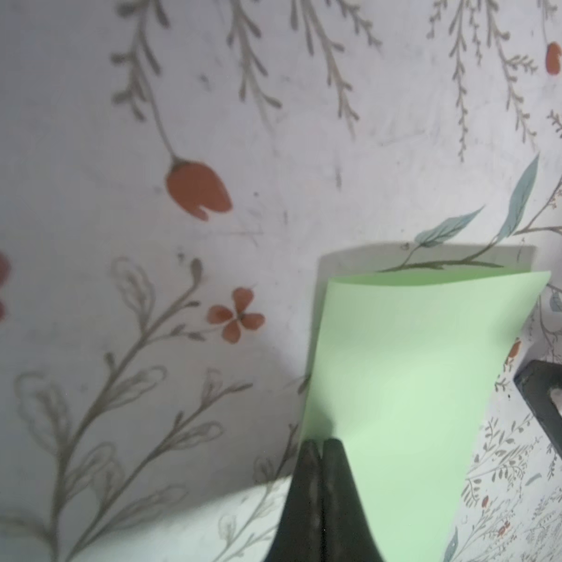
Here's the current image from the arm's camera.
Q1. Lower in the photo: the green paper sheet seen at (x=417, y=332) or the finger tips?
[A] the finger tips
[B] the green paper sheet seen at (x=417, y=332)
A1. A

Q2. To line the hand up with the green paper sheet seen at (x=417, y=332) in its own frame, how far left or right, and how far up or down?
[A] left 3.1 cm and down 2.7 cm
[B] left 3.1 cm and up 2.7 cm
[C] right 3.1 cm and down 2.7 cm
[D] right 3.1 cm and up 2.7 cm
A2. D

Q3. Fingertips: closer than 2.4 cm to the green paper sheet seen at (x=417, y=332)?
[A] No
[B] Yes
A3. A

